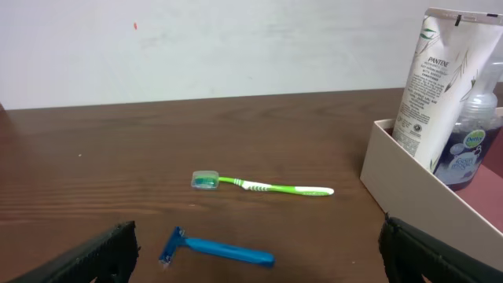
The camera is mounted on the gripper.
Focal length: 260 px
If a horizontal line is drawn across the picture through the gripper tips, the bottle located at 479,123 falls above it.
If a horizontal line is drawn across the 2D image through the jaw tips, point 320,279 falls below it.
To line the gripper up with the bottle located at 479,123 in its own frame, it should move 24 cm right and 3 cm down.
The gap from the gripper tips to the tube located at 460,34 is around 24 cm.
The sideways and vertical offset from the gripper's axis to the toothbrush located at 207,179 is 6 cm left and 13 cm down.
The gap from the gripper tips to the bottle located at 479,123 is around 30 cm.
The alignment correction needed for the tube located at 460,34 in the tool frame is 17 cm right and 6 cm up.
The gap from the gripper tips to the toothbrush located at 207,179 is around 26 cm.
